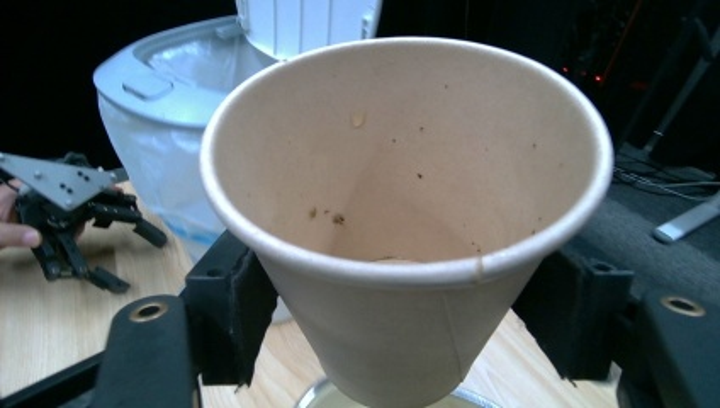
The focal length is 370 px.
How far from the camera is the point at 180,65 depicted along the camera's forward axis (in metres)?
0.333

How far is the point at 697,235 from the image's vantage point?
1.446 metres

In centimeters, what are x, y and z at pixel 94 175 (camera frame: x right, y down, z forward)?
(-27.5, -2.9, 38.0)

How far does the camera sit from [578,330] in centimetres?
7.1

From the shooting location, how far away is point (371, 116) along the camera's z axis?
106 millimetres

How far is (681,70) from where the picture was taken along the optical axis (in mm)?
1598

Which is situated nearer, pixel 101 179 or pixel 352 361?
pixel 352 361

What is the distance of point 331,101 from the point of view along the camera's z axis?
0.096 meters

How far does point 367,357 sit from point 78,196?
40.7 cm

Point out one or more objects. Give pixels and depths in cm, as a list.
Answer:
- cup (408, 211): 13.5 cm

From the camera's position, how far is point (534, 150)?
0.082 meters

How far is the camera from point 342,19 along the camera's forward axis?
0.302 metres

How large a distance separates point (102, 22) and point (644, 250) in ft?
6.401

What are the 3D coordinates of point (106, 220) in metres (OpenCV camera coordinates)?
(-0.297, 0.019, 0.430)

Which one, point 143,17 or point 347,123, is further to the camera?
point 143,17

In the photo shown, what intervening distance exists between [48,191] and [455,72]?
410 millimetres

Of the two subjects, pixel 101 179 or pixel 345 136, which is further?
pixel 101 179

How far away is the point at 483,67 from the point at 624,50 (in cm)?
205.4
